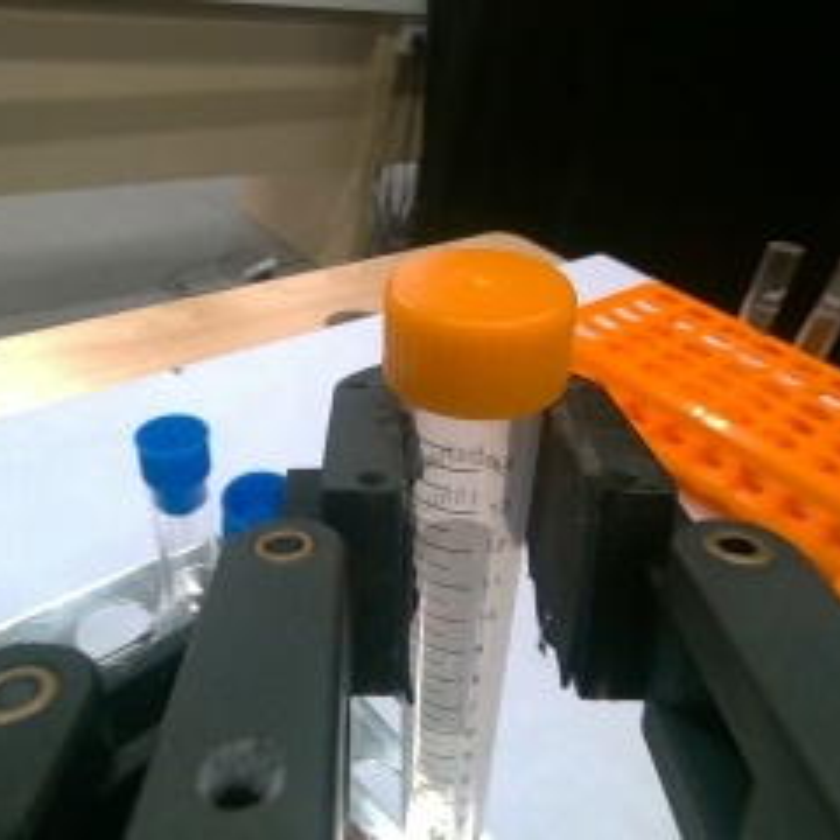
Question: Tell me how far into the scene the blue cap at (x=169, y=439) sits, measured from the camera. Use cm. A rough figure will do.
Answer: It's roughly 17 cm from the lens.

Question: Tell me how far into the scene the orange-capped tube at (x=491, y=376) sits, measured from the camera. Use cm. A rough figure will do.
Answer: It's roughly 9 cm from the lens.

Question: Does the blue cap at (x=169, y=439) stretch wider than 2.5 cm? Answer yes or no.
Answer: no

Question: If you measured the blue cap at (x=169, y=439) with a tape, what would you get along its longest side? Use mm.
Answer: That's around 21 mm.

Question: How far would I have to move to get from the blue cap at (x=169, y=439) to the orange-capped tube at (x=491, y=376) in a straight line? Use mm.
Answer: About 99 mm apart.

